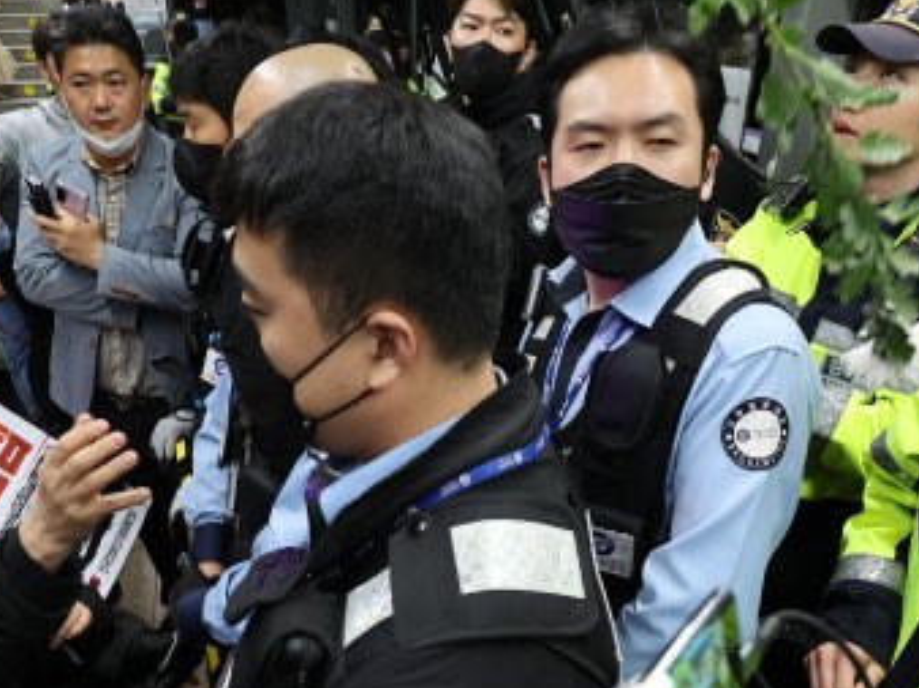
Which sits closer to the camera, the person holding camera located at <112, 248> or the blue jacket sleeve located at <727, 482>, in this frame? the blue jacket sleeve
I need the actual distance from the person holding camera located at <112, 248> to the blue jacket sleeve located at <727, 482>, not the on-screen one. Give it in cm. about 99.7 centimetres
